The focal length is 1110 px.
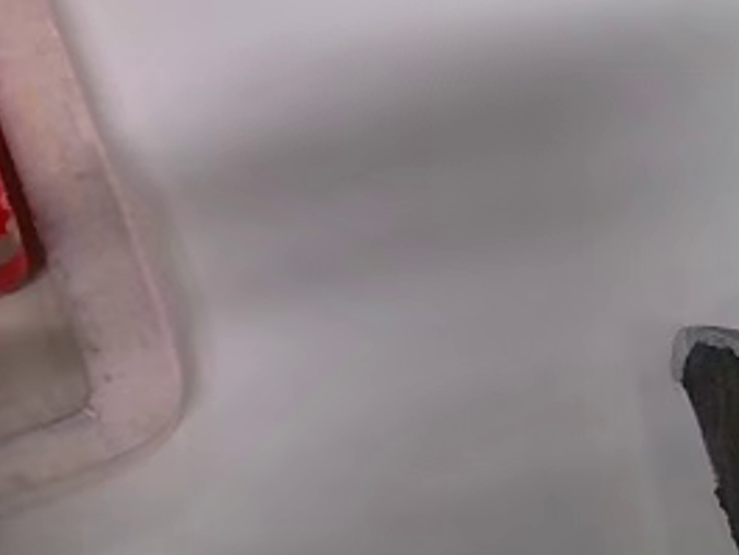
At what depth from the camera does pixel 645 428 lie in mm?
116

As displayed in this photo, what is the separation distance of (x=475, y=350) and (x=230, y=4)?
0.049 meters

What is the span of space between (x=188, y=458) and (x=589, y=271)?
0.047 meters

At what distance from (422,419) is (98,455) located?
33 mm

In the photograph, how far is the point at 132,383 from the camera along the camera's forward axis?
10.7 centimetres

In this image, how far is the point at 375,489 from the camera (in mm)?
110

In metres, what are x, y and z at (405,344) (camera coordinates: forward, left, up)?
(0.116, -0.004, -0.007)

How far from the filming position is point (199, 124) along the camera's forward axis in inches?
4.74

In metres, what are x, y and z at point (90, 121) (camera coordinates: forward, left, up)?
(0.116, 0.030, 0.017)

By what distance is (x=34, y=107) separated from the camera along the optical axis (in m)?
0.115

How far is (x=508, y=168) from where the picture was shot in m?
0.125

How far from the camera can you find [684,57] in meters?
0.135

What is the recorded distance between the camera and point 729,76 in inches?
5.29

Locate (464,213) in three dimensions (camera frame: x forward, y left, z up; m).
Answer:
(0.122, -0.010, 0.007)

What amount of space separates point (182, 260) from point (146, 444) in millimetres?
20

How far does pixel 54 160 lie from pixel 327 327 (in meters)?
0.034

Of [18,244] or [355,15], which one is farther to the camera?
[355,15]

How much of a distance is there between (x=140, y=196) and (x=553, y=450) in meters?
0.050

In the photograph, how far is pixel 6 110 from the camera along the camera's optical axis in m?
0.114
